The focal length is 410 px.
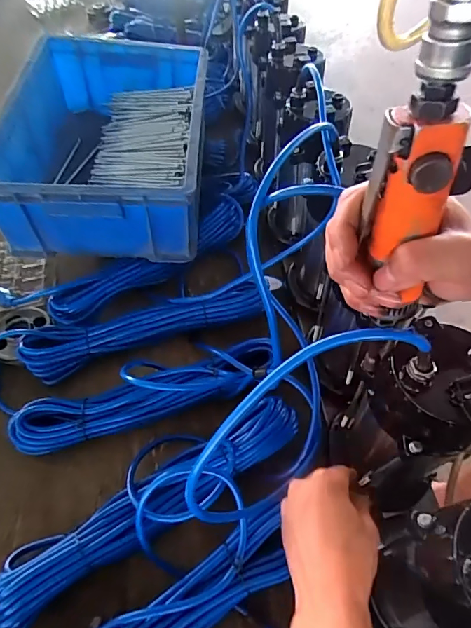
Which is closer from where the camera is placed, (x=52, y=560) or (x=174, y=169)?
(x=52, y=560)

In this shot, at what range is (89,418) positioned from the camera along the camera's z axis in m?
0.508

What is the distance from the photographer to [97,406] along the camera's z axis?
0.516 metres

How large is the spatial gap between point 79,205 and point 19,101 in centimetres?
26.2

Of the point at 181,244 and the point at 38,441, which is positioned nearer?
the point at 38,441

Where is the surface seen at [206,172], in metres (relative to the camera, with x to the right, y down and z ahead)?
(-0.058, -0.284, 0.818)

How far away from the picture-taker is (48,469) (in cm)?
50.9

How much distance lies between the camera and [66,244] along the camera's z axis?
62.3 centimetres

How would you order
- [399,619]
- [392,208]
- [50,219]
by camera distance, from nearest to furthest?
[392,208] → [399,619] → [50,219]

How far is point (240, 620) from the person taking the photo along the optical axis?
0.420 meters

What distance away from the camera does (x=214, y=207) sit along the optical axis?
2.317ft

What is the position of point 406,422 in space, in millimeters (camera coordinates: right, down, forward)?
(133, 84, 324)

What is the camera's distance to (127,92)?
2.584 ft

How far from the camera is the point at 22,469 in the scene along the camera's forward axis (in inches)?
19.97

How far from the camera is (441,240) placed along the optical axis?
0.223 metres

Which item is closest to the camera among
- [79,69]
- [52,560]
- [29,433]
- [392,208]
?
[392,208]

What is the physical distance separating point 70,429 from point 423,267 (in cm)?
43.9

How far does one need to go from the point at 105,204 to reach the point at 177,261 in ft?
0.491

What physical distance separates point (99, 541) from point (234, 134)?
2.653 ft

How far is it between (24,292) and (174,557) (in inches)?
18.06

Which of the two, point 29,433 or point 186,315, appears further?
point 186,315

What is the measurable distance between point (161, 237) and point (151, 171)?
0.143 metres

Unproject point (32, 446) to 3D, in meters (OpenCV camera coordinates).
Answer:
(-0.237, 0.153, 0.488)
